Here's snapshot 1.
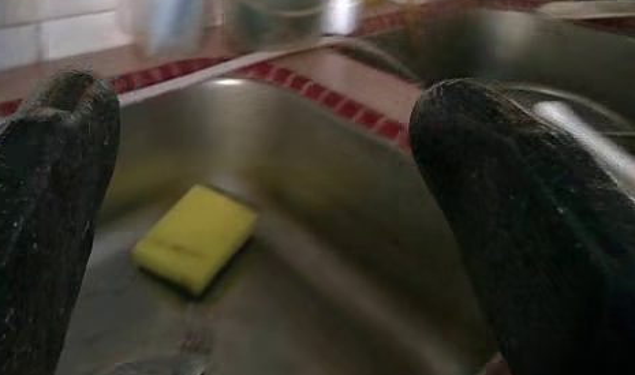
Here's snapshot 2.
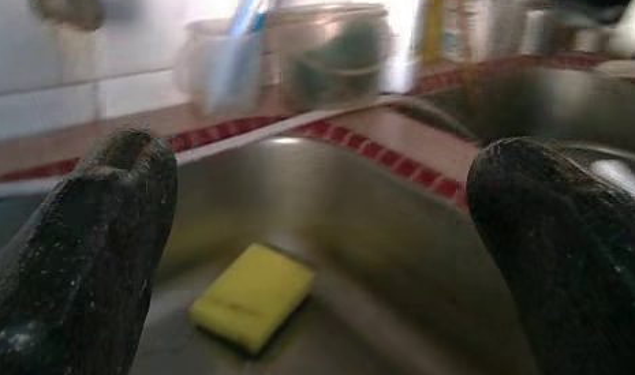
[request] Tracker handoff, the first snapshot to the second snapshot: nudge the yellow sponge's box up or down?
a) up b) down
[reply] b) down
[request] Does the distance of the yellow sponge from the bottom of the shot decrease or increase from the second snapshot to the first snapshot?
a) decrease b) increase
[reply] b) increase
